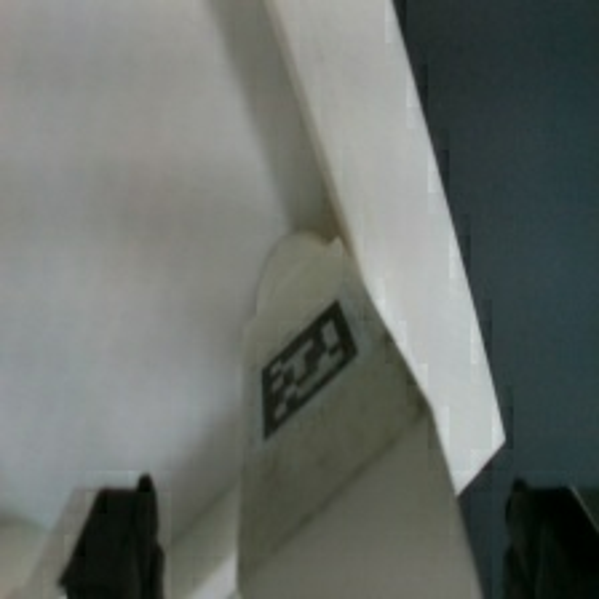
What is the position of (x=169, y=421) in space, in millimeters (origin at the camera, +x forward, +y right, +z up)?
(147, -47, -25)

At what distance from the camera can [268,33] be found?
133 millimetres

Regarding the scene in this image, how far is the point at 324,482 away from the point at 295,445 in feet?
0.04

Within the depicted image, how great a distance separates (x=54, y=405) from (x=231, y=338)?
59 millimetres

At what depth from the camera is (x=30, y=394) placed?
5.49 inches

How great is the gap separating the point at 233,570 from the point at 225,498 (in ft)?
0.07

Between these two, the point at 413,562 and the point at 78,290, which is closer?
the point at 413,562

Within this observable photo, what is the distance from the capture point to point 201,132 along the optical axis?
0.14 meters

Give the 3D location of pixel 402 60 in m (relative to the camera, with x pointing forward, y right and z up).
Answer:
(0.113, 0.026, 0.035)

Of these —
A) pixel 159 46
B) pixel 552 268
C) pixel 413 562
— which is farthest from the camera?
pixel 552 268

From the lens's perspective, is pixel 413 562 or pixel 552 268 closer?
pixel 413 562

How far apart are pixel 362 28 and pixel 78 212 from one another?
0.09 meters

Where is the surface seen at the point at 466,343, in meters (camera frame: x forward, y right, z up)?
(0.129, 0.050, -0.008)

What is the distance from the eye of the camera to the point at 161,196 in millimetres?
136

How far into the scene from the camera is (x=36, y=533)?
143mm

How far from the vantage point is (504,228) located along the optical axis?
157 millimetres

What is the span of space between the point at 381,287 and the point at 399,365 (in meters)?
0.05

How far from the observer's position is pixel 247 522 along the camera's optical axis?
6.9 cm

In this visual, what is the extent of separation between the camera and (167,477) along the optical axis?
150 millimetres

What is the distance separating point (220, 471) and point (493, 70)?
12.5 cm

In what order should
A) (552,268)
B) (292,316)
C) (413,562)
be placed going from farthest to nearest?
(552,268), (292,316), (413,562)

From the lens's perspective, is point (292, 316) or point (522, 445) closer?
point (292, 316)

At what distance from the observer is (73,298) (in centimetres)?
13.7
